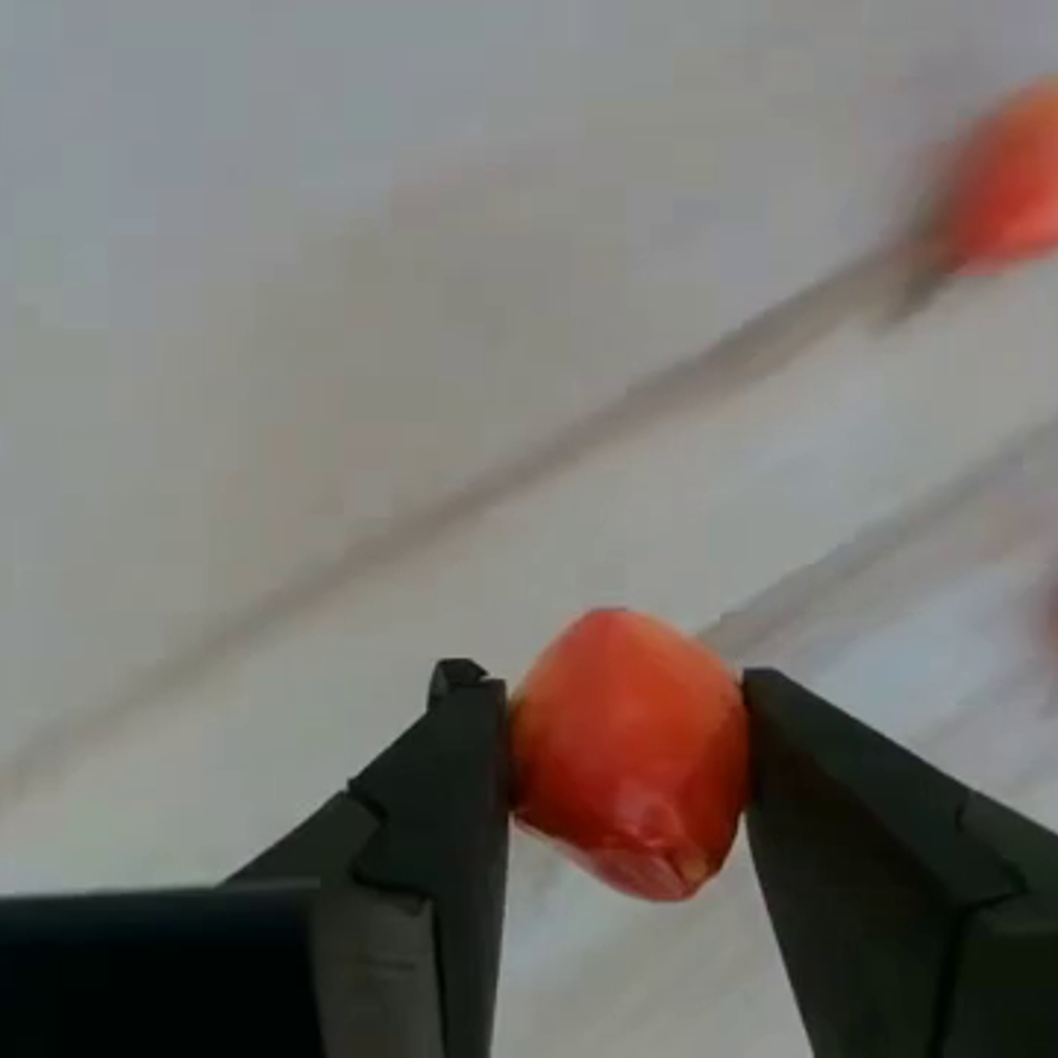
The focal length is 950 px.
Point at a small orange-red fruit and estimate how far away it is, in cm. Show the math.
Location: (618, 753)
Opposite edges: (518, 695), (742, 806)
Span in the image = √((742 - 518)² + (806 - 695)²) = 250 px
True span ≈ 2.6 cm
Depth = focal length · true span / span in the image = 950 · 2.6 / 250 = 9.9 cm
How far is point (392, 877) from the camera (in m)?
0.06
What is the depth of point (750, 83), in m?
0.17
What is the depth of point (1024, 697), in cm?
20.6
